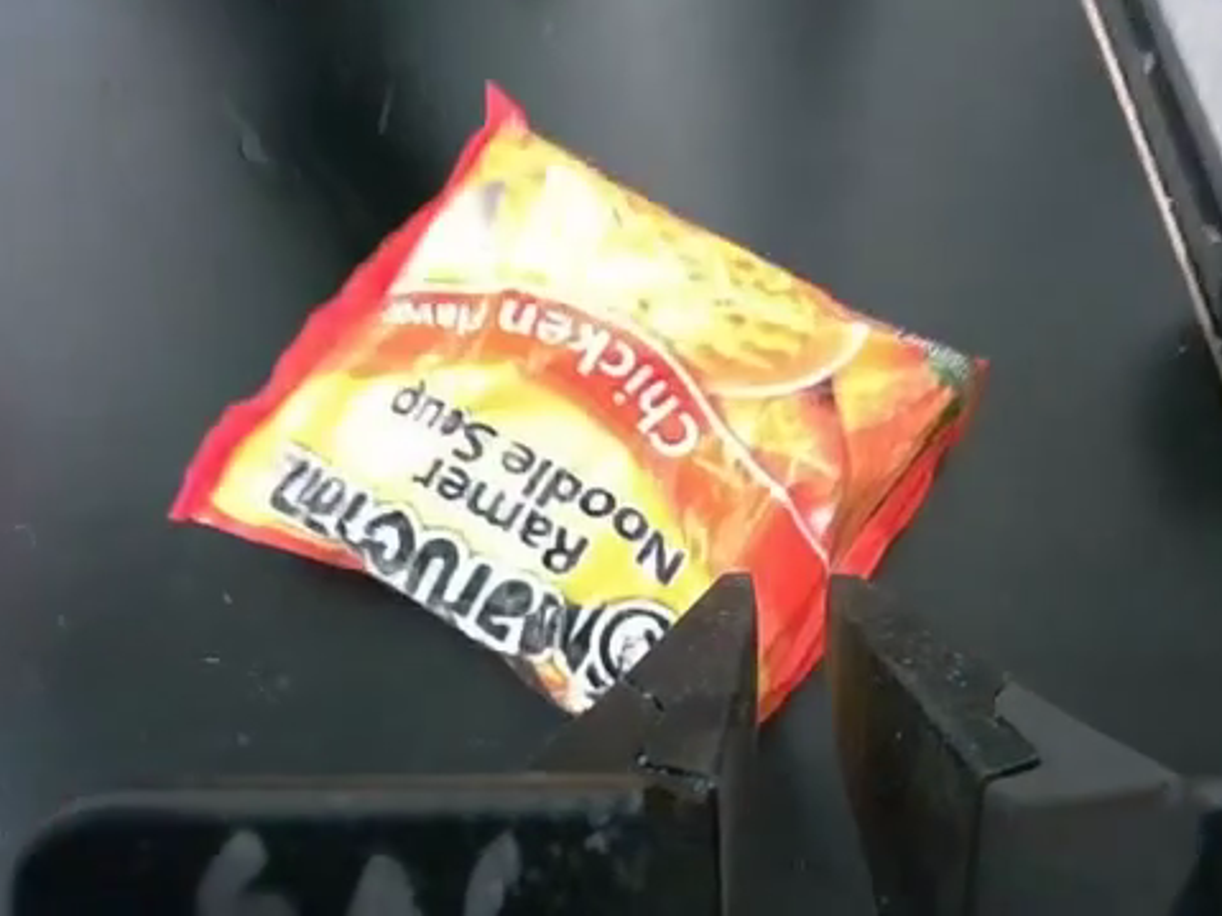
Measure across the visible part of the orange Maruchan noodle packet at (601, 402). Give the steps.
Actual size ≈ 8.8 cm
Edges: (470, 634), (699, 230)
Size in pixels = √((699 − 470)² + (634 − 230)²) = 464 px
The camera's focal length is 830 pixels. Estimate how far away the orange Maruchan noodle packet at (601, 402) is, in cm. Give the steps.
Depth = focal length × actual size / size in pixels = 830 × 8.8 / 464 = 15.7 cm
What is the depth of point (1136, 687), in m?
0.173
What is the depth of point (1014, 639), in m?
0.177
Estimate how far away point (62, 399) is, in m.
0.191
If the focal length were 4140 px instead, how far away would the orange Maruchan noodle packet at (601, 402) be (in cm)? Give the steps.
Depth = focal length × actual size / size in pixels = 4140 × 8.8 / 464 = 78.5 cm
